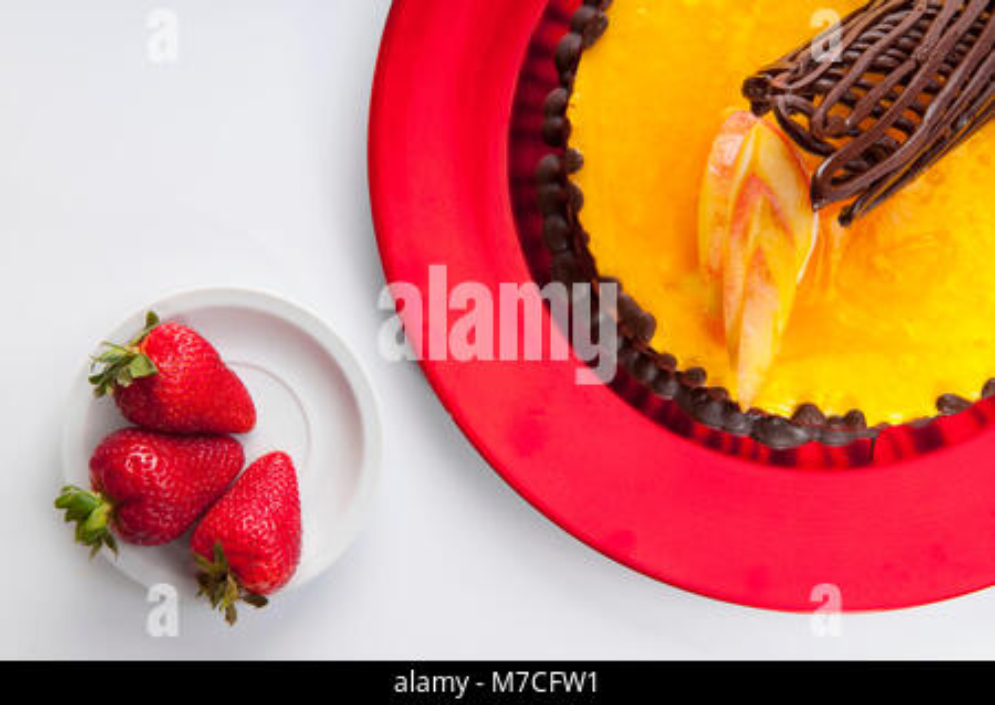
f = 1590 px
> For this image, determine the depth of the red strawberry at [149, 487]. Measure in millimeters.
Approx. 565 mm
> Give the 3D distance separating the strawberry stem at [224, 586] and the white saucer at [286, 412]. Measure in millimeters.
Approx. 73 mm
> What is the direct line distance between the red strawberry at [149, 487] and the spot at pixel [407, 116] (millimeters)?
Approx. 167 mm
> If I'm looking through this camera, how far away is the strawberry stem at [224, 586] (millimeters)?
Approx. 573 mm
